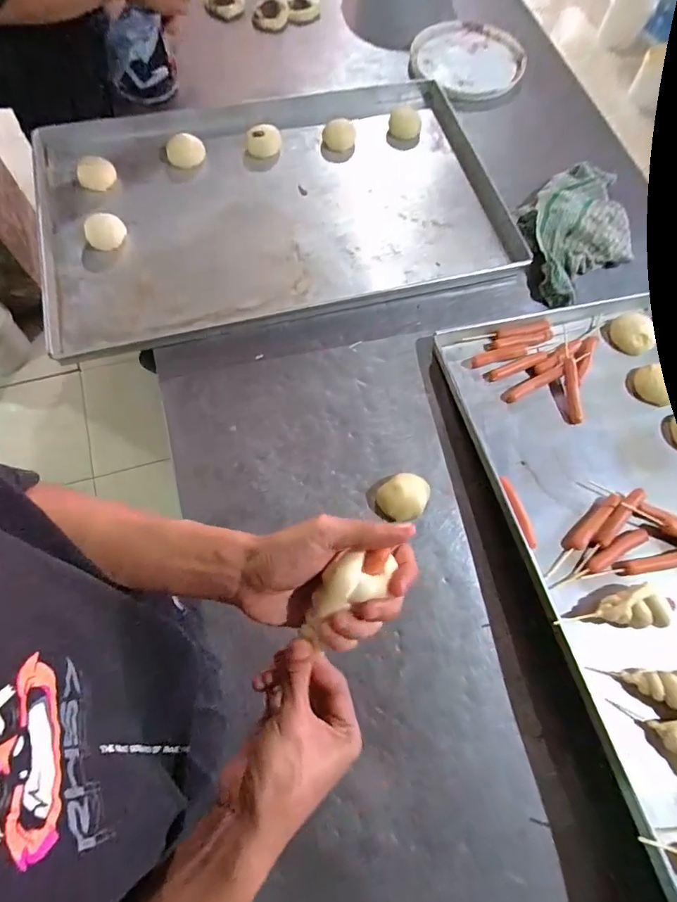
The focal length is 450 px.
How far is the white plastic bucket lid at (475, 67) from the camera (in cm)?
89.7
